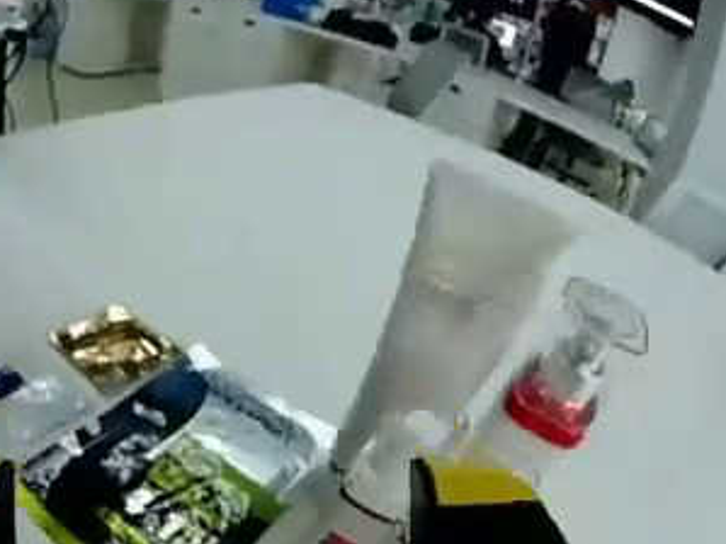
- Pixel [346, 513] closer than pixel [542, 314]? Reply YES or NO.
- YES
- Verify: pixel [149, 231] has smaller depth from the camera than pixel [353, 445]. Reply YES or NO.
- NO
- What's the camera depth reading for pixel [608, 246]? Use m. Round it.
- About 0.80 meters from the camera.
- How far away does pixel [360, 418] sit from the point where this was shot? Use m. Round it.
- About 0.23 meters.
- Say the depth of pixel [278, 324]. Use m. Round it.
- 0.38 meters or so.
